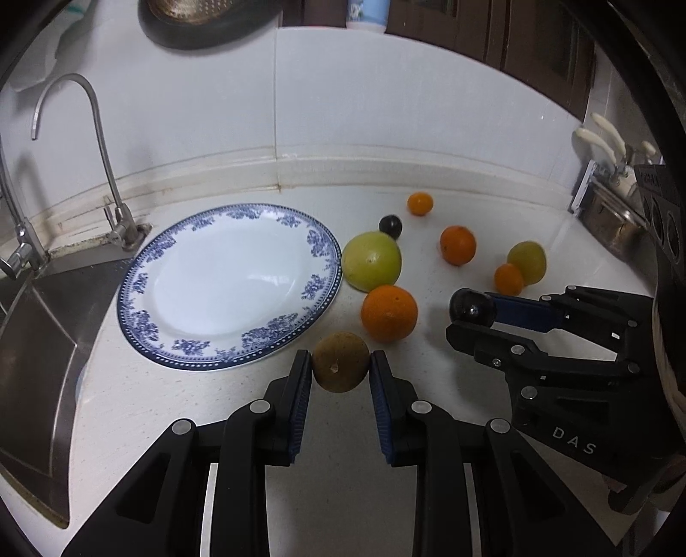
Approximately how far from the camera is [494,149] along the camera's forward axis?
14.67 inches

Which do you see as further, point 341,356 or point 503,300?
point 503,300

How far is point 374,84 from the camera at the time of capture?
282 mm

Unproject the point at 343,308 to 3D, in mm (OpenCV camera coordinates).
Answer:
(3, 14, 209)

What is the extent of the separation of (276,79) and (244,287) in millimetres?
281

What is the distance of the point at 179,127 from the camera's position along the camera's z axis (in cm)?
27.0

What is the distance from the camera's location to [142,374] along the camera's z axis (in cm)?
14.8

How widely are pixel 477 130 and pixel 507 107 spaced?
84 millimetres

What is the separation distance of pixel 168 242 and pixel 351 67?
324 millimetres

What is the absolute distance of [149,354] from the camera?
147mm

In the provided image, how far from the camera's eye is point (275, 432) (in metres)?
0.07

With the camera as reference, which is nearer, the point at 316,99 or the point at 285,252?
the point at 285,252

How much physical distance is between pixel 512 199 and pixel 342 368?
530 mm

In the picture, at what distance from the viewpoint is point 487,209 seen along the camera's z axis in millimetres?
378

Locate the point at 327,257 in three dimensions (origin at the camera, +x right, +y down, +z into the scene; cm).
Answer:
(-1.1, -3.0, 23.5)

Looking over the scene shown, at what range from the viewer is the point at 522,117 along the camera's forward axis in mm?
321
